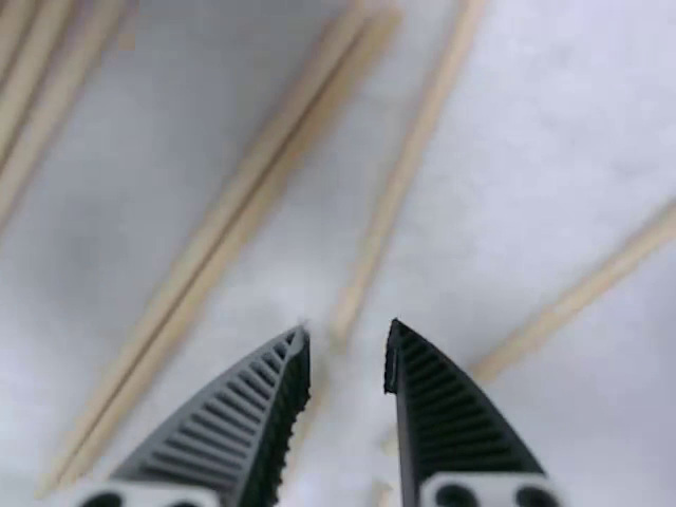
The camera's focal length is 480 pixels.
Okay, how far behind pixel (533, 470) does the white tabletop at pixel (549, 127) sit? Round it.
approx. 5 centimetres
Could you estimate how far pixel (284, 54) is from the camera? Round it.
approx. 12 centimetres
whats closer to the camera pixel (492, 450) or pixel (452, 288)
pixel (492, 450)
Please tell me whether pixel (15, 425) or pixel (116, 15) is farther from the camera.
pixel (15, 425)
